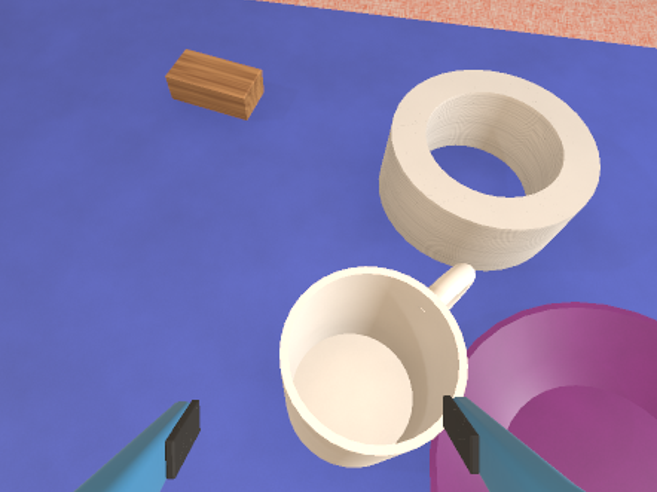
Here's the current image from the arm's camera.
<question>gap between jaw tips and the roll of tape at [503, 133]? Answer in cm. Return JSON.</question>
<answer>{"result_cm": 22.9}</answer>
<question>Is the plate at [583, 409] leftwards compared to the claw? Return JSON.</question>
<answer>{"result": false}</answer>
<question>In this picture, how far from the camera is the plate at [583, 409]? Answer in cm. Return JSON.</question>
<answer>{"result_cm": 22.5}</answer>
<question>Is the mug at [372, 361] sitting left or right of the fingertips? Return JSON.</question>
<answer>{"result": "right"}</answer>
